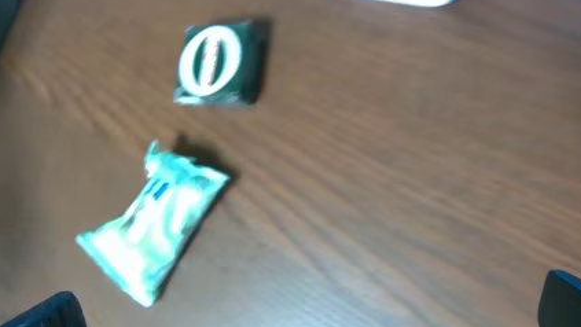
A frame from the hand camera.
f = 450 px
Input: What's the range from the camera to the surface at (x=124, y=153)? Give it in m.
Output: 0.408 m, roughly.
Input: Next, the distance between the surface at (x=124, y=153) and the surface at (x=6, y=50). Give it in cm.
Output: approx 23.9 cm
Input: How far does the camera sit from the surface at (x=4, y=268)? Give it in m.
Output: 0.460 m from the camera.
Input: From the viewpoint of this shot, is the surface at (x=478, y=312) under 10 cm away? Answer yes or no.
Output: No.
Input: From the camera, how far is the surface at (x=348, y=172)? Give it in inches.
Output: Maybe 12.3 in.
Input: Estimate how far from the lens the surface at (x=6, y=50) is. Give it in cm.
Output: I'd estimate 51.5 cm.
